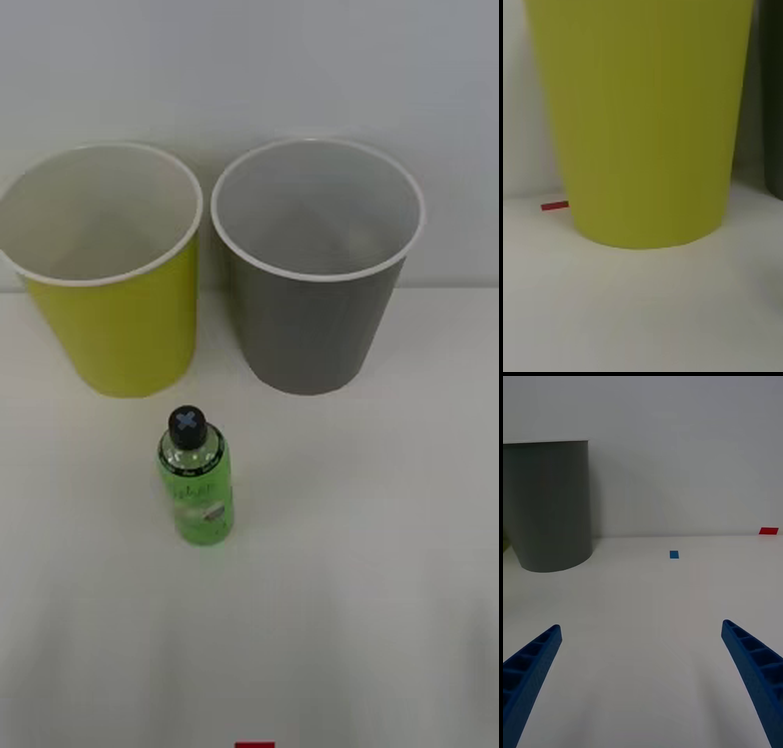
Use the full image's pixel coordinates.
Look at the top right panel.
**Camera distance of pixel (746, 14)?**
442mm

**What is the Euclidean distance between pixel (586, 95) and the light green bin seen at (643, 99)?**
45mm

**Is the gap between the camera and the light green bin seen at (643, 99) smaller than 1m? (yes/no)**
Yes

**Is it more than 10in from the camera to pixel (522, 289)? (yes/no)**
Yes

